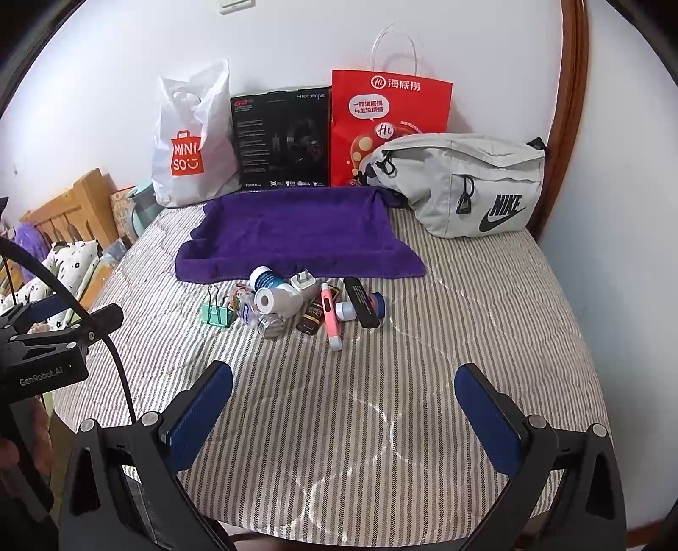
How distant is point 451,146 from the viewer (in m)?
0.334

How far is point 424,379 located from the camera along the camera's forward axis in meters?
0.267

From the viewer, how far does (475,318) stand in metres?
0.325

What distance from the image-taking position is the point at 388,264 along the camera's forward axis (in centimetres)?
36.0

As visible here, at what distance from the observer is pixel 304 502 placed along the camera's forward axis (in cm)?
18.1

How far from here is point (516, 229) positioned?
468 millimetres

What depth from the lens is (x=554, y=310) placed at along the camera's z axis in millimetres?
336

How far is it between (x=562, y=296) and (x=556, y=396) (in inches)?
8.34

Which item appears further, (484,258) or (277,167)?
(277,167)

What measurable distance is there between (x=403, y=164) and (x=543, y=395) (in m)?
0.414

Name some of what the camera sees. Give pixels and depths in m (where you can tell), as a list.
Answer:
- deep purple towel (291, 231): 0.443 m
- bed (465, 317): 0.327 m
- dark brown small bottle (313, 317): 0.316 m
- light grey pouch (465, 183): 0.363 m
- bright red paper bag (390, 123): 0.411 m
- white bottle (271, 281)

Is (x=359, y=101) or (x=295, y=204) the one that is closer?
(x=359, y=101)

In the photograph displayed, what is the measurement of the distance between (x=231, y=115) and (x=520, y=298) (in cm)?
64.8

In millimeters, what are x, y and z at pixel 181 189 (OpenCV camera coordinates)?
(-371, -227, 479)

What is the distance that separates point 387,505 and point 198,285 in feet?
1.270

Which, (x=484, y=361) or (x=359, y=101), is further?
(x=359, y=101)

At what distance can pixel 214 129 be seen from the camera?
41.2cm

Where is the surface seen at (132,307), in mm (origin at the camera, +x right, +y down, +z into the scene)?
(-354, 32, 329)
